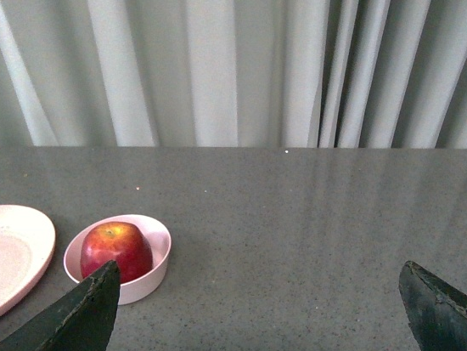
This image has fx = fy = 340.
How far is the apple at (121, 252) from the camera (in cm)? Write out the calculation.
True span ≈ 7.5 cm
Endpoints: (81, 252), (151, 252)
Span in pixels = 151 − 81 = 70 px
Depth = focal length × true span ÷ span in pixels = 340 × 7.5 ÷ 70 = 36.4 cm
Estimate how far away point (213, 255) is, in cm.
43.9
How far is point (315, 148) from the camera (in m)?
0.720
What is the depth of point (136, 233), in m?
0.381
